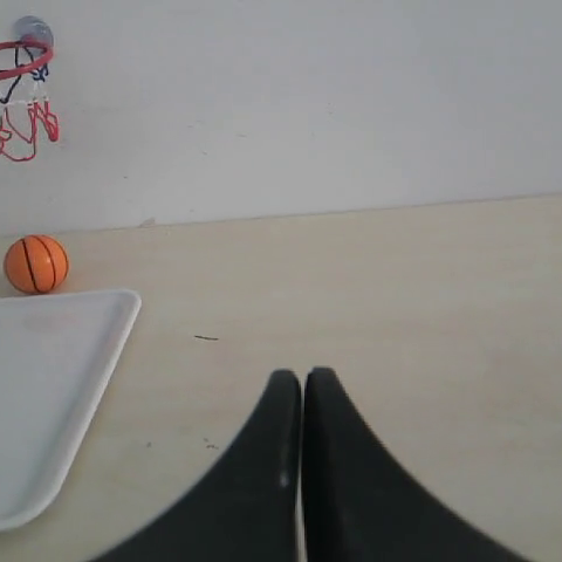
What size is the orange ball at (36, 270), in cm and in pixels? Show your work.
Physical size ≈ 5.8 cm
Edges: (36, 235), (36, 293)
Size in pixels = 293 - 235 = 58 px
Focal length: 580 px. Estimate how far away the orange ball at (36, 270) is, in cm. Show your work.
Depth = focal length · physical size / size in pixels = 580 · 5.8 / 58 = 58.0 cm
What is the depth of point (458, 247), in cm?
60.5
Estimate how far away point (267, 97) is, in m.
0.640
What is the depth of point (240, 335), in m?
0.505
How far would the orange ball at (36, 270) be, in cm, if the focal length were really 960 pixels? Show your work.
Depth = focal length · physical size / size in pixels = 960 · 5.8 / 58 = 96.0 cm
